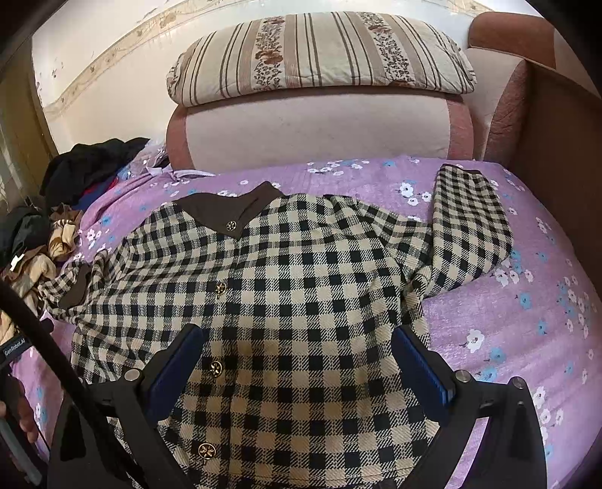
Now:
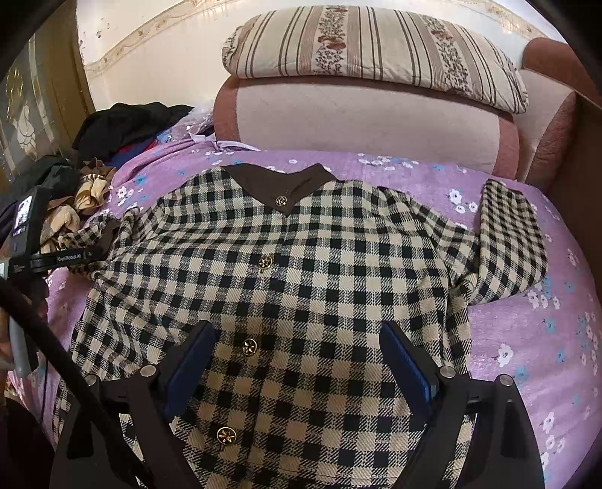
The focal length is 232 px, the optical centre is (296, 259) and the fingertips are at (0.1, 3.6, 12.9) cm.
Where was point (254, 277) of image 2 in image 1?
[212, 303]
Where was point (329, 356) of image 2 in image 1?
[287, 368]
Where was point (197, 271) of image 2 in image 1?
[162, 305]
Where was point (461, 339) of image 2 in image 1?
[418, 334]
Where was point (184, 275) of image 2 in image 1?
[152, 310]
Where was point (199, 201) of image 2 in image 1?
[158, 237]
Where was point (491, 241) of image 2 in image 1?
[446, 229]
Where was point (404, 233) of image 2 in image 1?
[351, 238]
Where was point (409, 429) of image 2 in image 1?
[375, 429]
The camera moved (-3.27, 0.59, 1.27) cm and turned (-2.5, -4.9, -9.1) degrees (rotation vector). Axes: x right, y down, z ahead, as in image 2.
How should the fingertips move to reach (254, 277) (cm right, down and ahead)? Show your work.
Same point in image 1: (212, 303)
Lens distortion: too large to triangulate
Estimated depth ~ 22.7 cm
Right of the camera = (x - centre x) * depth / focal length = (254 - 296) * 22.7 / 232 = -4.1 cm
Down from the camera = (y - centre y) * depth / focal length = (277 - 259) * 22.7 / 232 = 1.8 cm
From the fingertips = (right, down, depth) - fingertips = (-4.1, 1.8, 22.7) - (0.1, 3.6, 12.9) = (-4.2, -1.8, 9.8) cm
Between the fingers? no
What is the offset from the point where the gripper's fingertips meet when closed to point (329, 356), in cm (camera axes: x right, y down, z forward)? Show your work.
Same point in image 1: (287, 368)
Lens distortion: too large to triangulate
Estimated depth ~ 17.5 cm
Right of the camera ~ 2.6 cm
Down from the camera ~ 7.9 cm
From the fingertips = (right, down, depth) - fingertips = (2.6, 7.9, 17.5) - (0.1, 3.6, 12.9) = (2.5, 4.3, 4.6) cm
Between the fingers? no
